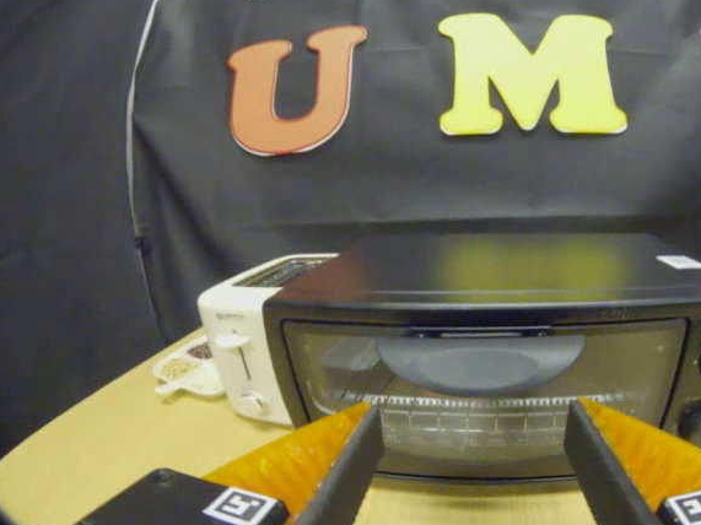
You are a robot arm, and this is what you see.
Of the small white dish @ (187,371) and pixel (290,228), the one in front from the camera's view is the small white dish @ (187,371).
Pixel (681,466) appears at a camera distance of 3 inches.
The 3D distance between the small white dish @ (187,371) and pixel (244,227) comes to 16 inches.
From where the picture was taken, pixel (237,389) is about 16 inches away.
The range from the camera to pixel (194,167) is 34 inches.
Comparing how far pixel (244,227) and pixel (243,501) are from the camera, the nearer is pixel (243,501).
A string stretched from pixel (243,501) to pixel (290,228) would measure 29 inches.
